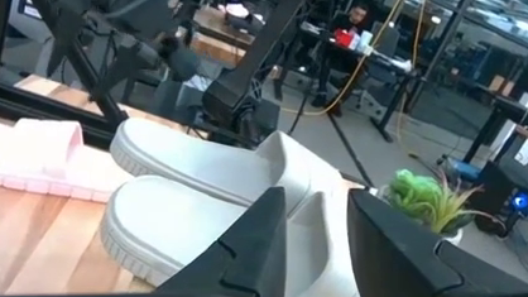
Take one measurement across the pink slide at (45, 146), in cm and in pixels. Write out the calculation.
Physical size ≈ 9.4 cm
Edges: (39, 193), (50, 120)
Apparent size = √((50 − 39)² + (193 − 120)²) = 74 px
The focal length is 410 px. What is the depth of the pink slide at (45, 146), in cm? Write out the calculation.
Distance from the camera = focal length × physical size ÷ apparent size = 410 × 9.4 ÷ 74 = 52.1 cm
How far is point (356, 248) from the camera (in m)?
0.098
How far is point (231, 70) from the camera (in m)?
0.636
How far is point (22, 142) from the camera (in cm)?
49.2
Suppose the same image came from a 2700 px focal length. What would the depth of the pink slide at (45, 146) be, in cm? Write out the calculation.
Distance from the camera = focal length × physical size ÷ apparent size = 2700 × 9.4 ÷ 74 = 343.0 cm
